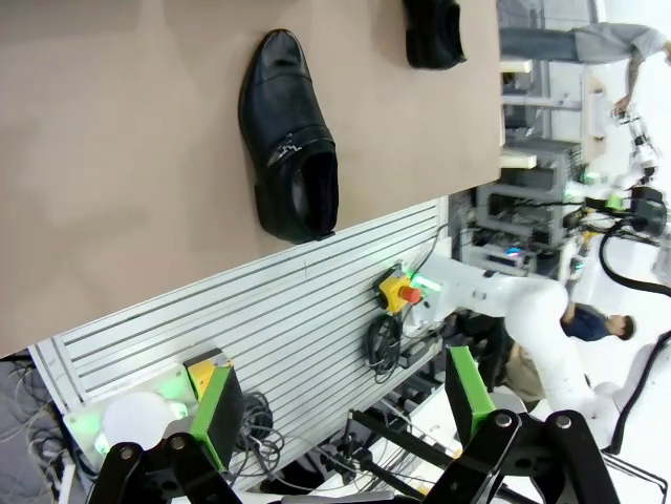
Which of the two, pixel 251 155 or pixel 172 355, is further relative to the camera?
pixel 172 355

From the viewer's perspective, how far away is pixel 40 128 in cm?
28.0

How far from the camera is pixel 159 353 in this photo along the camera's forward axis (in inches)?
22.85

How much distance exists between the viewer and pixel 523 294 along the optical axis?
808 mm

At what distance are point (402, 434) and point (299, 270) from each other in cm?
39.5

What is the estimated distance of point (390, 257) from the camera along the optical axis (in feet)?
3.109

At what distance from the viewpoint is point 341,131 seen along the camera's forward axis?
0.558m

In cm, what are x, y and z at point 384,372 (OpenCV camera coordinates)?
(13.0, 31.1, 100.7)

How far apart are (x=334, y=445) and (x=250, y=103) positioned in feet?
2.857

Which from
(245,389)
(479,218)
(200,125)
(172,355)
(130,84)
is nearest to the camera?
(130,84)

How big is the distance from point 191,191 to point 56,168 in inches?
6.43

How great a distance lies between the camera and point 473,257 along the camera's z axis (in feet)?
9.952

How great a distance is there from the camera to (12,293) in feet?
0.961

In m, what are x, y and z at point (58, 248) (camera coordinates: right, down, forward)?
(-0.292, -0.011, 0.324)

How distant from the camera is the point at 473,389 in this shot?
11.9cm

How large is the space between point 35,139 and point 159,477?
0.356 metres

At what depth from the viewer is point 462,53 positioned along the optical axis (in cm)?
57.9

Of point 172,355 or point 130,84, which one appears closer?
point 130,84

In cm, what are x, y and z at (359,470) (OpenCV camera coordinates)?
(5.8, 55.9, 89.9)

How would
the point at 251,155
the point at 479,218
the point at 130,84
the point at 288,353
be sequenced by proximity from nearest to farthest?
1. the point at 130,84
2. the point at 251,155
3. the point at 288,353
4. the point at 479,218

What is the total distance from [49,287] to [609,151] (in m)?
3.857

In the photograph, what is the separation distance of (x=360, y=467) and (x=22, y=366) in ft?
3.794
